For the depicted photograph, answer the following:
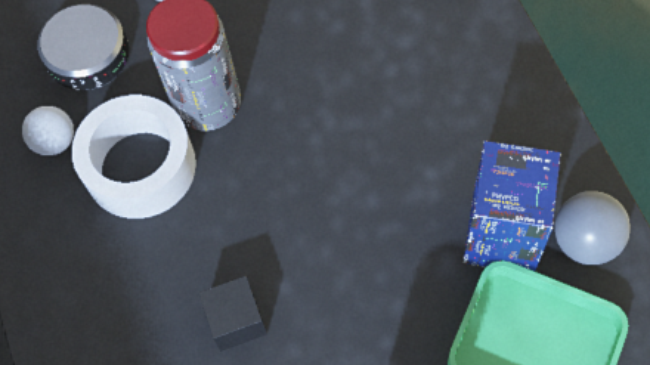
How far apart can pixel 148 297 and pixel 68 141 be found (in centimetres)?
17.4

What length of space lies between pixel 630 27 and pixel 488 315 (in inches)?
23.94

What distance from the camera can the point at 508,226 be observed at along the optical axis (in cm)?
84.0

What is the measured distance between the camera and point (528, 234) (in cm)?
84.7

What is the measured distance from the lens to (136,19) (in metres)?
1.068

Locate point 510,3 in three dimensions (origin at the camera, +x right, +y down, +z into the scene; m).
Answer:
(0.193, -0.186, 1.054)

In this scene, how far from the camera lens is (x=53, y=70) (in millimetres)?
1011

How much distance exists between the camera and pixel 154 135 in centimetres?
101.2

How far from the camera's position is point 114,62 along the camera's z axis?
1018 millimetres

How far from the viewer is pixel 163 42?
2.897ft

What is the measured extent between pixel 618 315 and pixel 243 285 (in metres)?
0.331

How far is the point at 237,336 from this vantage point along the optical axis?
0.897 m

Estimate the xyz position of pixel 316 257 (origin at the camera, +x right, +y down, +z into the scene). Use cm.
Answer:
(-0.7, 7.0, 95.1)

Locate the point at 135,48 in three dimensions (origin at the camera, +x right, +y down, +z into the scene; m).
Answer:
(-0.195, -0.138, 1.054)

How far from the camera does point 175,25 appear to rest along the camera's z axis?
88.9cm
